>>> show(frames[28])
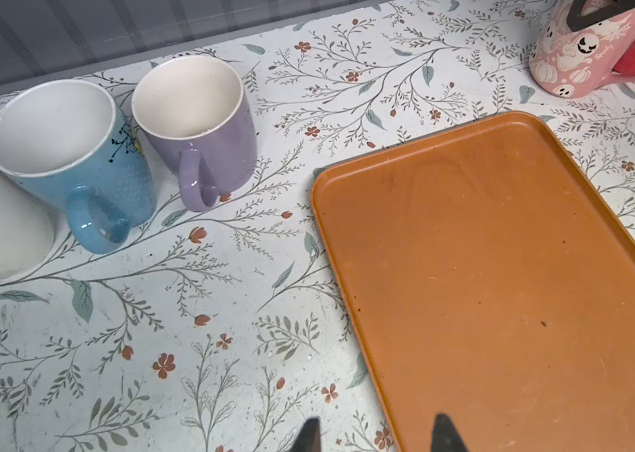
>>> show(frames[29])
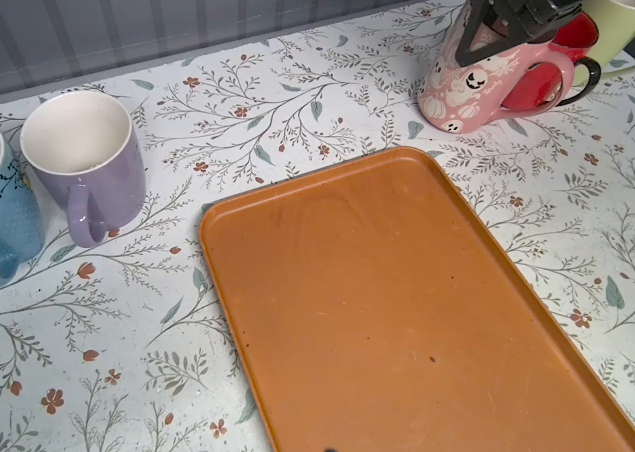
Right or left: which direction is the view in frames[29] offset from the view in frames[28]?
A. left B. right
B. right
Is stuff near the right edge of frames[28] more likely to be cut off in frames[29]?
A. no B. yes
A. no
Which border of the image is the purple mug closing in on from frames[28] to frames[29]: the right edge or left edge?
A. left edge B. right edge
A. left edge
